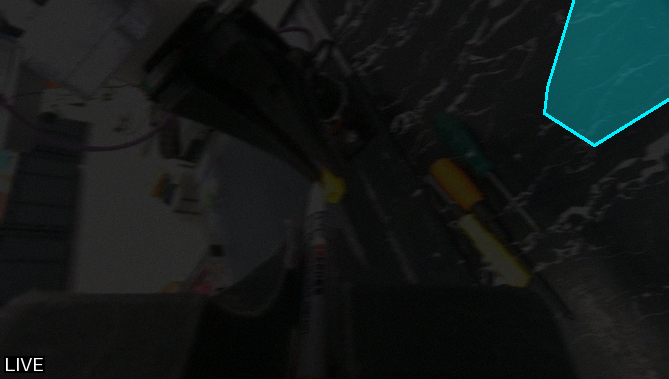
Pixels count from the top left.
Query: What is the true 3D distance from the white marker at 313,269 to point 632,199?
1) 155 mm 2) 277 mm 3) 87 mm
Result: 2) 277 mm
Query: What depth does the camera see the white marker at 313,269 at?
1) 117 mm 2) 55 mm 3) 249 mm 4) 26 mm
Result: 1) 117 mm
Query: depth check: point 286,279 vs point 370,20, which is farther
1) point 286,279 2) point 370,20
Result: 2) point 370,20
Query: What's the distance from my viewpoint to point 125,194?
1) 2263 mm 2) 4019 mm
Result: 1) 2263 mm
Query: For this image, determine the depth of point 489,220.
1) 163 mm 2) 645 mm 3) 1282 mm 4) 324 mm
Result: 4) 324 mm
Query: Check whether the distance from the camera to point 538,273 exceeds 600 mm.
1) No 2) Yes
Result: 1) No
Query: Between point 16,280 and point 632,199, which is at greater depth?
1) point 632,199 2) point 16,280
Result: 2) point 16,280
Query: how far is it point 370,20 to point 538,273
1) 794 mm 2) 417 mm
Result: 2) 417 mm
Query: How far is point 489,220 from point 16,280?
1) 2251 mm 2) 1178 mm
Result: 1) 2251 mm
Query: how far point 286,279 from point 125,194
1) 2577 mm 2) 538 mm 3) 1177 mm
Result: 1) 2577 mm
